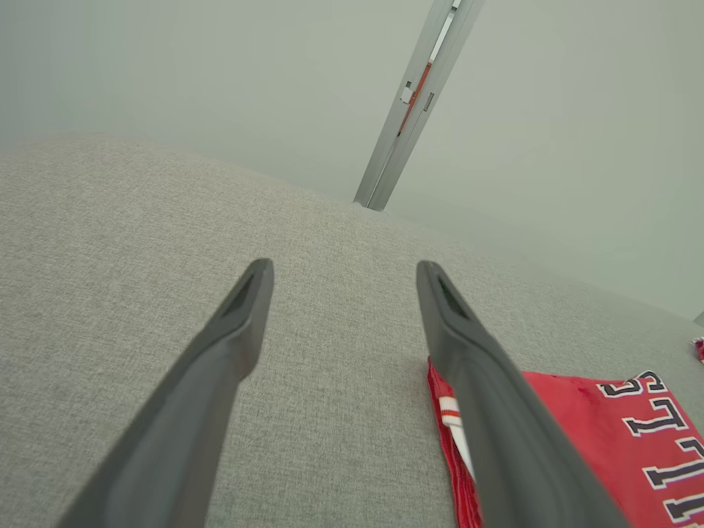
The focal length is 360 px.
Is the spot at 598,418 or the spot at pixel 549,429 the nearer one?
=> Looking at the spot at 598,418 and the spot at pixel 549,429, the camera sits closer to the spot at pixel 549,429.
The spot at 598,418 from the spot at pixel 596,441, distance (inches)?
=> The real-world distance between the spot at 598,418 and the spot at pixel 596,441 is approximately 0.8 inches.
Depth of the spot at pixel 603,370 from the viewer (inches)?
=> The spot at pixel 603,370 is at a depth of 13.5 inches.
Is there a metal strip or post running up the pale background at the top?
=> Yes, a slanted silver-grey metal strip runs up to the top edge.
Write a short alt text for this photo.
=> A gripper reaches over a grey fabric surface with a red lettered cloth lying at the lower right.
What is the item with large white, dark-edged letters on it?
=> A red piece of fabric, possibly a jersey
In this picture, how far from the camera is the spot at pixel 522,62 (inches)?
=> Seen from the camera, the spot at pixel 522,62 lies at a depth of 25.4 inches.
